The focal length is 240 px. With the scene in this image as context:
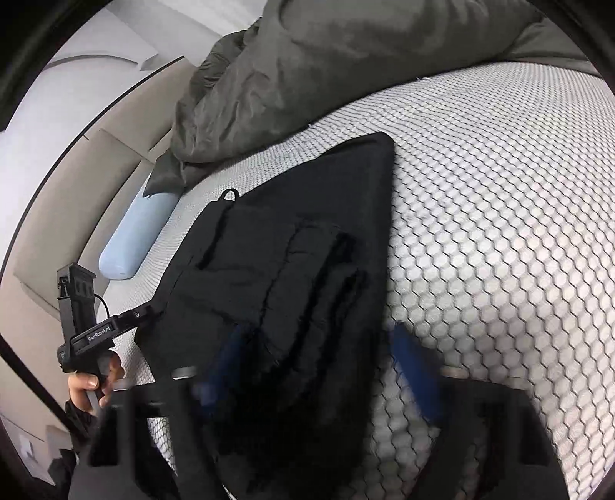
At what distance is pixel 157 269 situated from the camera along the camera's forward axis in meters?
0.47

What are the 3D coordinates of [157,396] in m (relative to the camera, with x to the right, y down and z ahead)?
(-0.055, 0.046, 0.060)

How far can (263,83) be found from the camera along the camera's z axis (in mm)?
382

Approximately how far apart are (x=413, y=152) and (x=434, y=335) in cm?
16.5

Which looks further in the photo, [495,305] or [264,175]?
[264,175]

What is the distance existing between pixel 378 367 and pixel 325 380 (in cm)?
3.2

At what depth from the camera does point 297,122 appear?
0.41m

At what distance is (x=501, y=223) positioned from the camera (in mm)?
113

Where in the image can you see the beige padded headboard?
[77, 185]

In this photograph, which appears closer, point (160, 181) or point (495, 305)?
point (495, 305)

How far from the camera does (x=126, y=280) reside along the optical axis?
63.5 cm

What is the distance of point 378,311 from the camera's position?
0.456 feet

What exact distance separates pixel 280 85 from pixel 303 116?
0.263ft

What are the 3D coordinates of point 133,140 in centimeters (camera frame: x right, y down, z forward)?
(-109.5, -75.1, 98.2)

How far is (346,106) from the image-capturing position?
35.2 cm

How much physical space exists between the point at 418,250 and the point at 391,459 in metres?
0.12

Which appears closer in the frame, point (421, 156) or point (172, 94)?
point (421, 156)

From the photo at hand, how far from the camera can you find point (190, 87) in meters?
0.55
